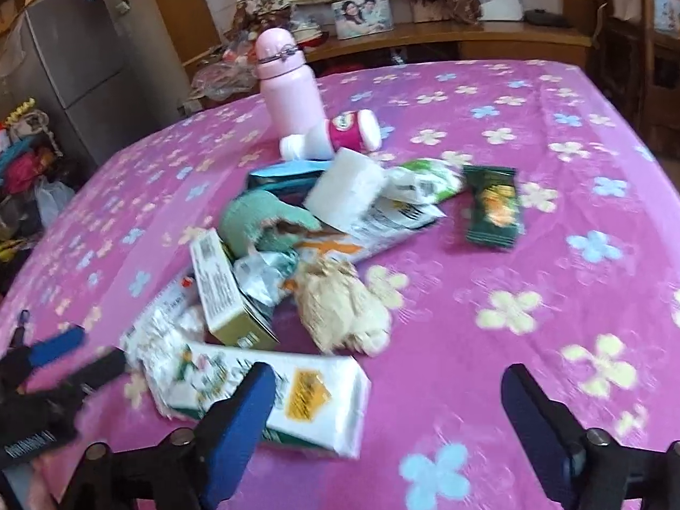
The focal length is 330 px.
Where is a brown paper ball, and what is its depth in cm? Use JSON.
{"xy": [344, 310], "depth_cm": 18.0}
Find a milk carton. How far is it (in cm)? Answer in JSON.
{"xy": [320, 394], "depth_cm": 15.3}
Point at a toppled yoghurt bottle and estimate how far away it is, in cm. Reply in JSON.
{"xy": [347, 135], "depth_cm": 32.8}
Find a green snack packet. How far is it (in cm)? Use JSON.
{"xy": [492, 208], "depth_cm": 23.0}
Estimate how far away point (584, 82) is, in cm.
43.0
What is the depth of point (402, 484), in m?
0.15
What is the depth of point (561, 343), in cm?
18.0
